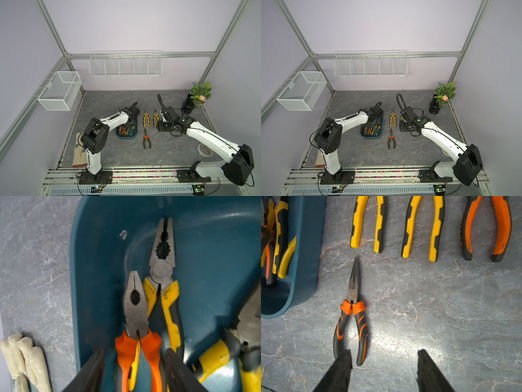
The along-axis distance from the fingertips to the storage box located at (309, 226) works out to 0.166 meters.
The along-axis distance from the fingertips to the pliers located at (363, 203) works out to 0.195 meters.
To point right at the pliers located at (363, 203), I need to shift 0.032 meters to the left and 0.077 meters up.
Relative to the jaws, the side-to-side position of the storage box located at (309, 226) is 0.111 meters to the left.
